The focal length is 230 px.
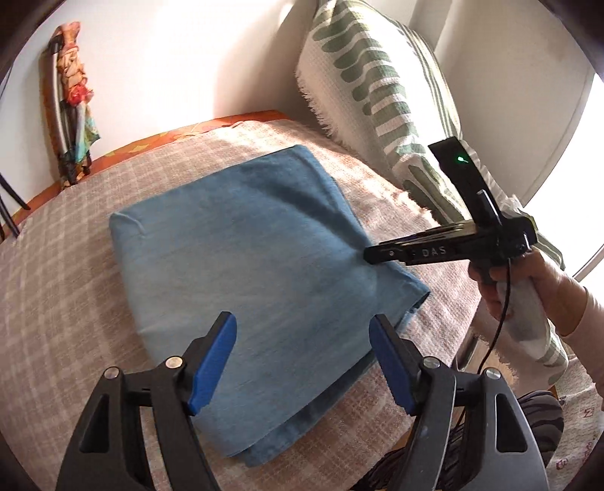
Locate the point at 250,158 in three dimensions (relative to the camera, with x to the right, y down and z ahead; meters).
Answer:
(-0.089, -0.171, 0.376)

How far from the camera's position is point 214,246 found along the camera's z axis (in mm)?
215

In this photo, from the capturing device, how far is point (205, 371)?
0.073m

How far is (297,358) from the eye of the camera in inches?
6.97

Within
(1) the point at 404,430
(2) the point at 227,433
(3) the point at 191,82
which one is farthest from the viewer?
(3) the point at 191,82

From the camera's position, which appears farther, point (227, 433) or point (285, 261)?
point (285, 261)

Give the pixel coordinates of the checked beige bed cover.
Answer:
(56, 302)

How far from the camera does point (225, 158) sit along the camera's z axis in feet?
1.197

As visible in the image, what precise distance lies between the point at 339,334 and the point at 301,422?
0.275ft

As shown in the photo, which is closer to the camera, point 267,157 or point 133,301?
point 133,301

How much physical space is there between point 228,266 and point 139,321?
0.099 m

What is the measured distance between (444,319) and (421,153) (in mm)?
349

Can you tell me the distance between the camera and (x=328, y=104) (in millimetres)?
443

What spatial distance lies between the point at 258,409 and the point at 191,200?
0.218 m

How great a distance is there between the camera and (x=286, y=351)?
0.585 feet

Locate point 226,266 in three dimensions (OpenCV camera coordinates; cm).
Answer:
(-6.9, 1.0, 20.6)

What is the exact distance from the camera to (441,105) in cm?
56.4

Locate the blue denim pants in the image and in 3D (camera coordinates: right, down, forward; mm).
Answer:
[245, 264], at (-51, 9, 210)

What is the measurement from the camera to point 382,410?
17.8cm
